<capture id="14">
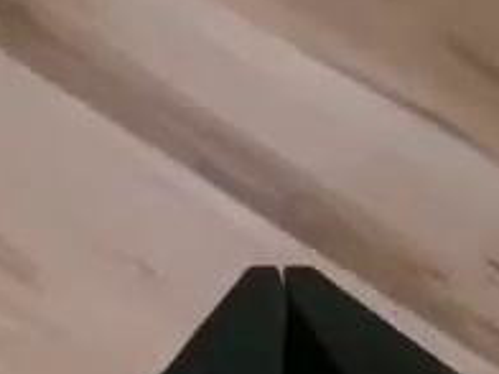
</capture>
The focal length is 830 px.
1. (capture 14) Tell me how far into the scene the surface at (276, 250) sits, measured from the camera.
~22.6 centimeters
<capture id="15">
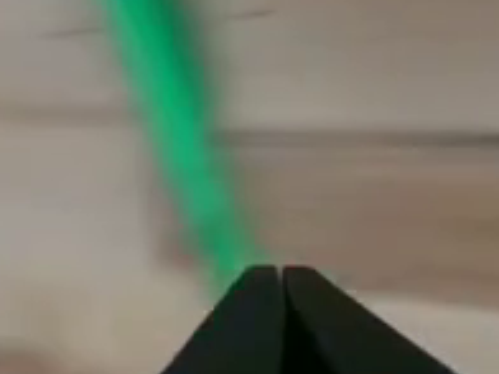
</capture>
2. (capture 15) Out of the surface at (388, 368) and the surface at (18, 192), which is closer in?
The surface at (388, 368)
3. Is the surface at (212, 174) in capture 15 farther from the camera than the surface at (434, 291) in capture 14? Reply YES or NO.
NO
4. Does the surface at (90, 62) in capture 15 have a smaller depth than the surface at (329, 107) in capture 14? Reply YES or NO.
YES
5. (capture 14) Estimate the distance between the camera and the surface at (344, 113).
~22.0 centimeters
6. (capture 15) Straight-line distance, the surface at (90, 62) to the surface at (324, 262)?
~7.2 centimeters
